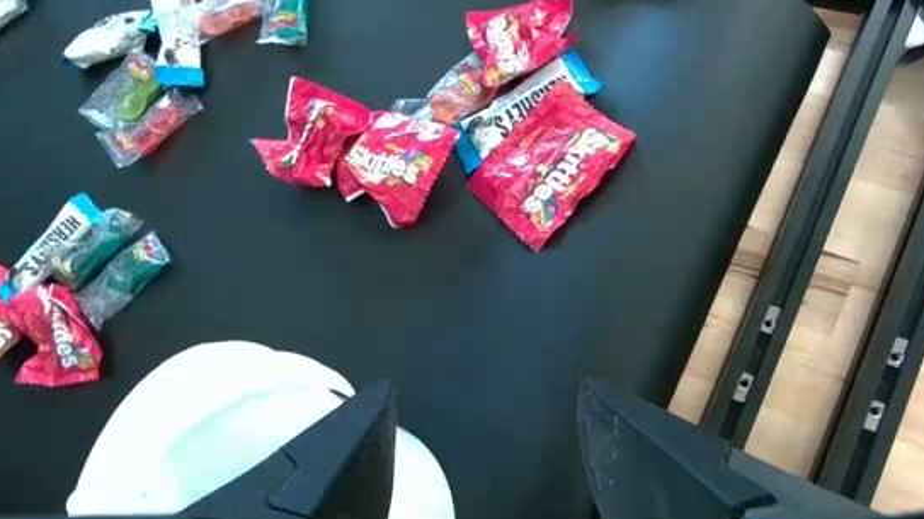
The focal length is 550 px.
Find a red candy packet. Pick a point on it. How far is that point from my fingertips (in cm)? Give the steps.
Where the fingertips would meet: pixel (496, 399), depth ≈ 10.9 cm
Red candy packet: pixel (547, 167), depth ≈ 31.3 cm
Forward = object depth - fingertip depth = 31.3 - 10.9 = 20.4 cm
Right of the fingertips ≈ 4.9 cm
Down from the fingertips ≈ -9.7 cm
Straight-line distance = √(forward² + right² + down²) = √(20.4² + 4.9² + (-9.7)²) = 23.1 cm
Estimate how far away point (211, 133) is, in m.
0.401
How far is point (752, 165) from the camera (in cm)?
29.6
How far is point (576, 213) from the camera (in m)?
0.311
